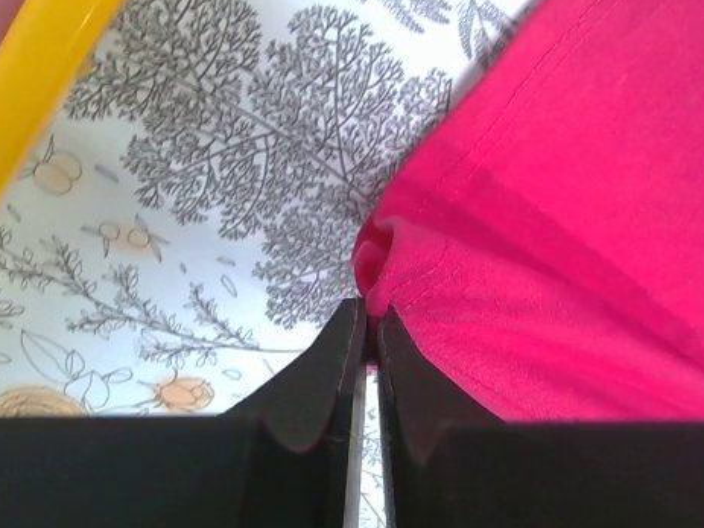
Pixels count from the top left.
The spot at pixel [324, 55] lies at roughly 0.167m from the camera.
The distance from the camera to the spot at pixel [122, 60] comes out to 0.164m.
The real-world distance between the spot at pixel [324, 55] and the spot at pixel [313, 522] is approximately 0.140m.
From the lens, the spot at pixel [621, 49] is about 0.170m away.
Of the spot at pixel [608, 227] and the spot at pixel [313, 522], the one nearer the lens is the spot at pixel [313, 522].
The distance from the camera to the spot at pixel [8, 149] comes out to 0.166m.
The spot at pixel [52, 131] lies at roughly 0.173m from the camera.
